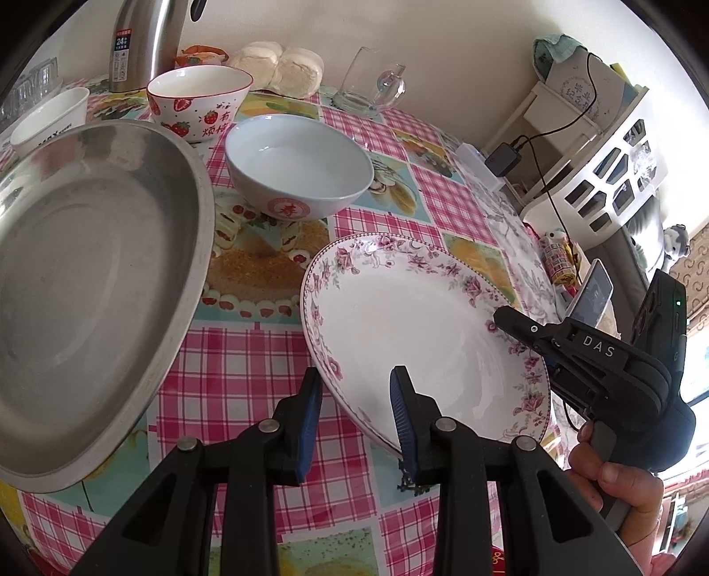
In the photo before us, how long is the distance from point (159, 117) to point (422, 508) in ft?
1.26

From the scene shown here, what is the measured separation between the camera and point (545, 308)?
0.33 metres

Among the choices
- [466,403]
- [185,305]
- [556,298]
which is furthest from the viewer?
[556,298]

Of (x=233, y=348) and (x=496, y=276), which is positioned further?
(x=496, y=276)

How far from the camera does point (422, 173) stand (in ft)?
1.12

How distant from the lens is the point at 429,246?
0.21m

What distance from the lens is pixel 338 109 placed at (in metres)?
0.36

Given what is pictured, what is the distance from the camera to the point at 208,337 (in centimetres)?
14.3

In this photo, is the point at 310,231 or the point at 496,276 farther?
the point at 496,276

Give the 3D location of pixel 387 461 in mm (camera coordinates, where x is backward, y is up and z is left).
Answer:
(-152, -100, -22)

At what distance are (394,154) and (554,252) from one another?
359 mm

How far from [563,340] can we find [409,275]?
12.6 cm

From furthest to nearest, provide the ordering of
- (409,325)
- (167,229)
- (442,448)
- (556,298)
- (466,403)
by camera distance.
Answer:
(556,298) → (409,325) → (466,403) → (167,229) → (442,448)

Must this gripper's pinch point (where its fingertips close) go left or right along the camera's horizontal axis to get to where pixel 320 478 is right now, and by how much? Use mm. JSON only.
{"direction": "left", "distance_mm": 19}

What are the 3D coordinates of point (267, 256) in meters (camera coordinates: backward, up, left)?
(-0.184, 0.034, 0.061)

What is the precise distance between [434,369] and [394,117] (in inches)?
18.67

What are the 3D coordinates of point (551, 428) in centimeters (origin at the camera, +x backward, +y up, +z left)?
(-22.8, -14.3, -22.8)

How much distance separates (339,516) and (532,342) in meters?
0.17

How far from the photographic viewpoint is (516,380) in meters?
0.17

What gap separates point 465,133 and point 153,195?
2.282 feet

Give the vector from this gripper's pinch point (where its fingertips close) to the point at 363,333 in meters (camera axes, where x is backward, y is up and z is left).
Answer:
(-0.035, 0.017, -0.007)

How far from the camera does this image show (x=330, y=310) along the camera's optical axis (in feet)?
0.52

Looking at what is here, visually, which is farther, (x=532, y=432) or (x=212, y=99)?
(x=212, y=99)

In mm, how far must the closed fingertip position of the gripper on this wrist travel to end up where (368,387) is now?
18

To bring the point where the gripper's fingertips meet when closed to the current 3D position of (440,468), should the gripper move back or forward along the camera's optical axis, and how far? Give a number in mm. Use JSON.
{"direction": "back", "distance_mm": 67}

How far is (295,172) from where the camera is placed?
0.651 ft

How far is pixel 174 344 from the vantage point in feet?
0.27
